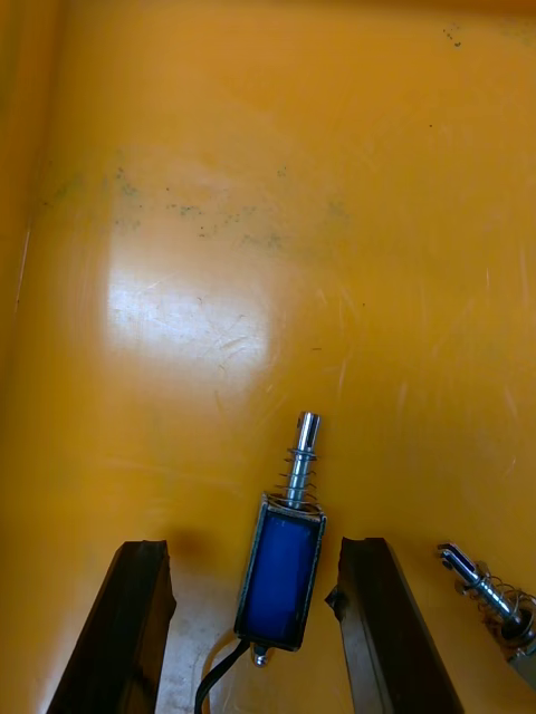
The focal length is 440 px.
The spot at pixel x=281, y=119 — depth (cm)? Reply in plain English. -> The estimated depth of the spot at pixel x=281, y=119 from the camera is 11.7 cm.
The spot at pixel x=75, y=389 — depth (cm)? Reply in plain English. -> The estimated depth of the spot at pixel x=75, y=389 from the camera is 11.8 cm.
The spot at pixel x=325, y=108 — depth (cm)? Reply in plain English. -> The estimated depth of the spot at pixel x=325, y=108 from the camera is 11.7 cm.
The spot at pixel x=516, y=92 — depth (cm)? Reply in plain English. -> The estimated depth of the spot at pixel x=516, y=92 from the camera is 11.4 cm.
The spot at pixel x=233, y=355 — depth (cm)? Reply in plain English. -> The estimated depth of the spot at pixel x=233, y=355 from the camera is 11.5 cm.
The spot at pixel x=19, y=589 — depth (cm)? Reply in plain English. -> The estimated depth of the spot at pixel x=19, y=589 from the camera is 11.7 cm.
